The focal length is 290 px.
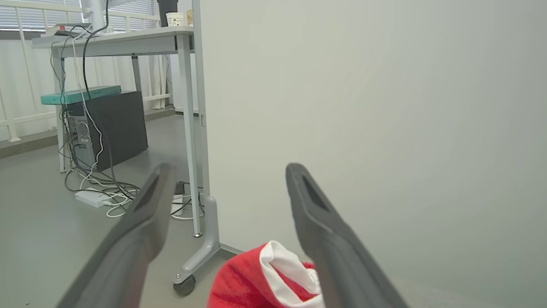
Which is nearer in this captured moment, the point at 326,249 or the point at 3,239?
the point at 326,249

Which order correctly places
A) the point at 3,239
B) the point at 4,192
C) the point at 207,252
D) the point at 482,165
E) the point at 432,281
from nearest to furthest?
the point at 482,165 < the point at 432,281 < the point at 207,252 < the point at 3,239 < the point at 4,192

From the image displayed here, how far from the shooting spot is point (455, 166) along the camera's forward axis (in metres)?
0.593

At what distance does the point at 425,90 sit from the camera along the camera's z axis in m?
0.580

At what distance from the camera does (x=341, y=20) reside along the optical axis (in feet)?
2.000

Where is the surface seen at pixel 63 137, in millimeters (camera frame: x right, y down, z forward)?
(-1262, -102, 1577)

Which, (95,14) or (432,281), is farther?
(95,14)

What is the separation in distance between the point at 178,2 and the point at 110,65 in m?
1.685

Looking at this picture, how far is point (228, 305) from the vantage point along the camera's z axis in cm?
22.9

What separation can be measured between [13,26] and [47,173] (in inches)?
48.64

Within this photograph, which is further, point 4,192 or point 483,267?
point 4,192

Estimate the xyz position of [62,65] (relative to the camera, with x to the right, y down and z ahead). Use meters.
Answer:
(-1.106, -0.466, 1.369)

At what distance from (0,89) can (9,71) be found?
0.541ft

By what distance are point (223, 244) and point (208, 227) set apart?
0.261 feet

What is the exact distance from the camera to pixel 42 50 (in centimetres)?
208.5

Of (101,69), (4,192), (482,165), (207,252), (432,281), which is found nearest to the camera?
(482,165)

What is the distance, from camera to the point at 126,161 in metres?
1.838

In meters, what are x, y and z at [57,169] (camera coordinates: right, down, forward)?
(-1.415, 0.105, 1.716)

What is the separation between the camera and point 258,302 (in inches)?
8.84

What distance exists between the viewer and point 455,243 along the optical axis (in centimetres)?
63.3

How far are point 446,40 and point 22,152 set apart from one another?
8.957 ft

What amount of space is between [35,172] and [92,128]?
0.591 metres

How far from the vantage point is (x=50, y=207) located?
1.288 meters
